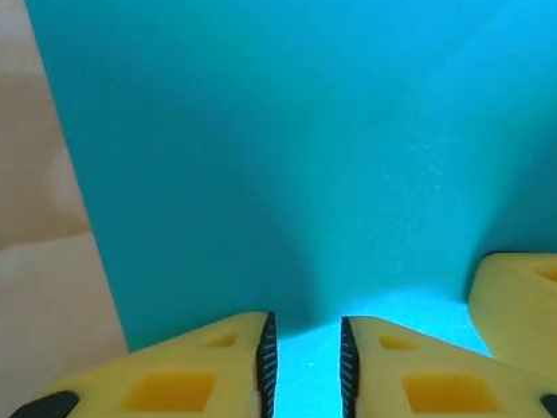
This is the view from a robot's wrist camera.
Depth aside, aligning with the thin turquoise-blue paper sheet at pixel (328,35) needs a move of 3 millimetres right and 52 millimetres up.
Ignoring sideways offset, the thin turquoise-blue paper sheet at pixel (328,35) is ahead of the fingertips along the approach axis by 11 millimetres.
